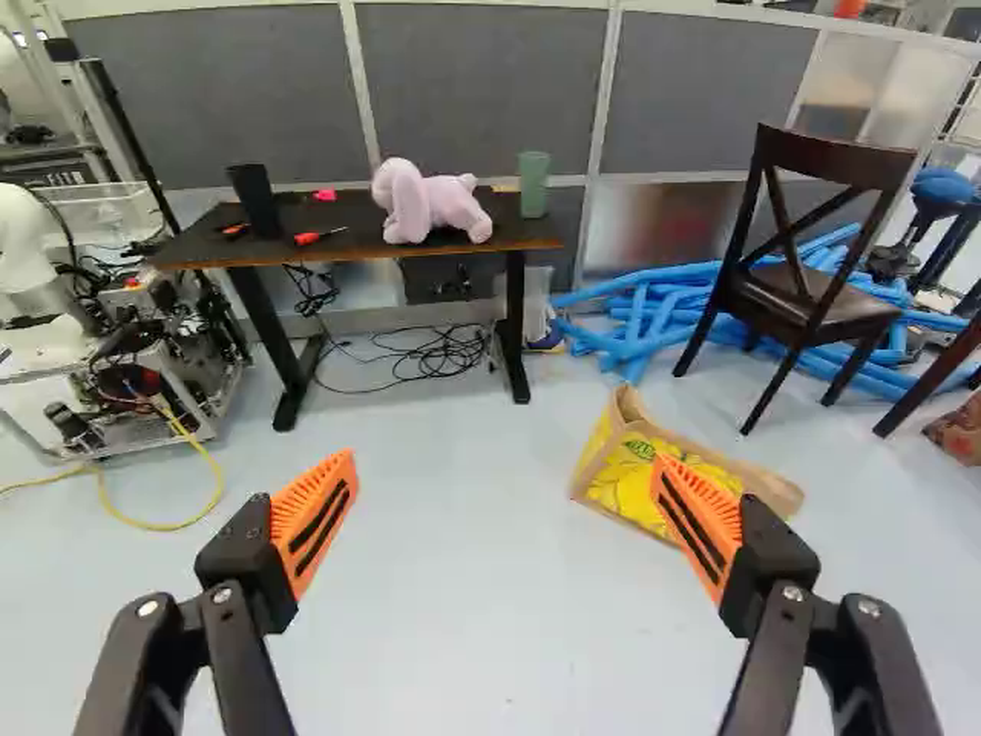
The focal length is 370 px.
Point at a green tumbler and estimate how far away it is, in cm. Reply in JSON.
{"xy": [535, 181], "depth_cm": 107.4}
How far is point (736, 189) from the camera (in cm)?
162.9
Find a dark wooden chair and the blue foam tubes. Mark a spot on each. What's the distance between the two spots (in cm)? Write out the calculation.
Dark wooden chair: at (822, 299), depth ≈ 100.3 cm
Blue foam tubes: at (650, 319), depth ≈ 173.8 cm
Difference in the image plane ≈ 20.1 cm
Depth difference = 173.8 - 100.3 = 73.5 cm
Total distance = √(difference in the image plane² + depth difference²) = √(20.1² + 73.5²) = 76.2 cm
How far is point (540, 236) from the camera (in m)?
1.037
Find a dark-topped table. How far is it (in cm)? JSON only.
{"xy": [521, 236], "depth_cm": 103.4}
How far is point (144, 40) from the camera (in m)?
1.036
